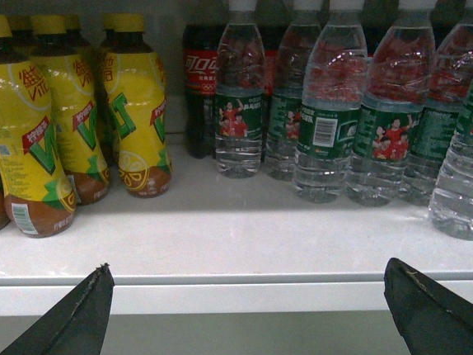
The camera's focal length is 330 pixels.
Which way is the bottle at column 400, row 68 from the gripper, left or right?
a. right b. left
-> a.
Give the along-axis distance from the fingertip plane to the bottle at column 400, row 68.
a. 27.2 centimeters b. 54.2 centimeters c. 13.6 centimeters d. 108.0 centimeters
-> a.
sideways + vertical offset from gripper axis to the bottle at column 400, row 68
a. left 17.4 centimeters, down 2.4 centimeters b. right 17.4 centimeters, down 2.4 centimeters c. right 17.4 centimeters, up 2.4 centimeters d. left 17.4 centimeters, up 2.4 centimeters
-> c.
